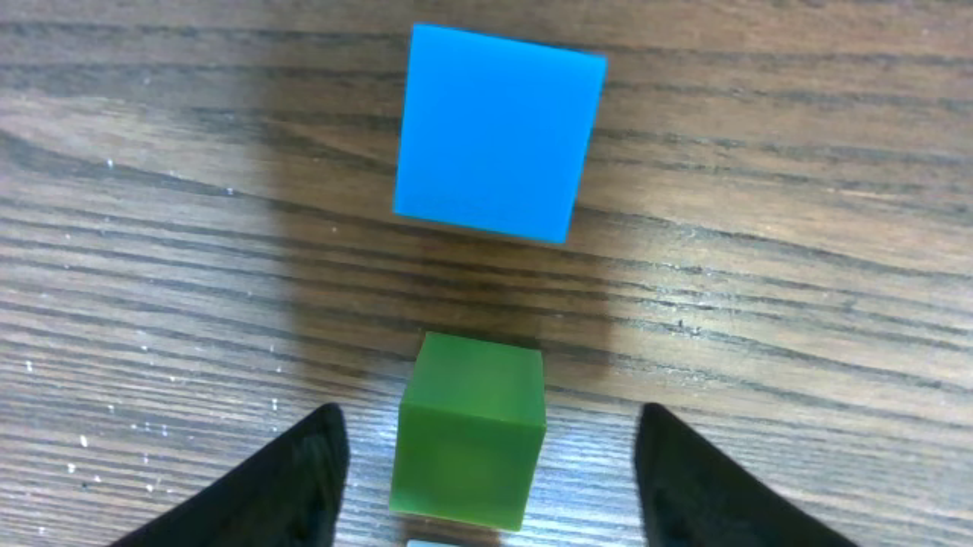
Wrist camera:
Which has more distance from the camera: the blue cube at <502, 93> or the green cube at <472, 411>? green cube
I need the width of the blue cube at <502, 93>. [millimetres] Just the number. 26
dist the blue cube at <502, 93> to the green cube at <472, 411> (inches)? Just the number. 2.1
